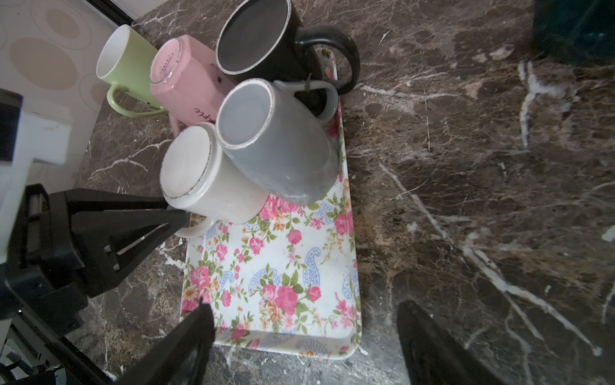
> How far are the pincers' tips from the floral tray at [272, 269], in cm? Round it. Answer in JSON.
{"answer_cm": 14}
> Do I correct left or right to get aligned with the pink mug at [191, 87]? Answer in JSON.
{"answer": "left"}
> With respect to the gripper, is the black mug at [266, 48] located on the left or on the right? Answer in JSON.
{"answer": "left"}
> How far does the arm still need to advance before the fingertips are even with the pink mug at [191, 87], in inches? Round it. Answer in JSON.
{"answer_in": 6}
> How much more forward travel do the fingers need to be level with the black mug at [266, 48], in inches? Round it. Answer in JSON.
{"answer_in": 5}
